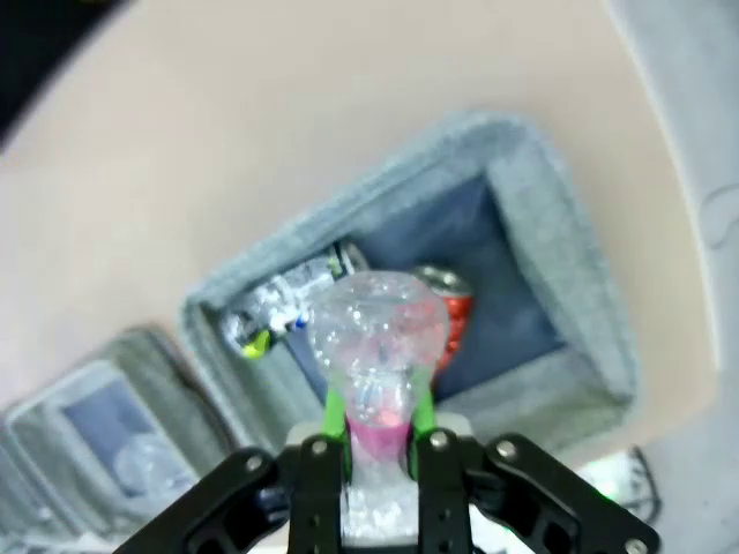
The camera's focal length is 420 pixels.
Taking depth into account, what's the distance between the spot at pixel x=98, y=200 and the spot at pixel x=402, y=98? 30.6 cm
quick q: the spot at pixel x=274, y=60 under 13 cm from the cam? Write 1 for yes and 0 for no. 0
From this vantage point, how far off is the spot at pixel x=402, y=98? 29.3 cm
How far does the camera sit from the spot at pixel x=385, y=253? 31.9 cm
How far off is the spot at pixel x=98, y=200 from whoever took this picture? 35.6 cm
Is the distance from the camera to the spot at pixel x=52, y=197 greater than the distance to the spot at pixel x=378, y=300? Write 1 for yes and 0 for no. 1
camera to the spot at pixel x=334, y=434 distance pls 12.1 cm
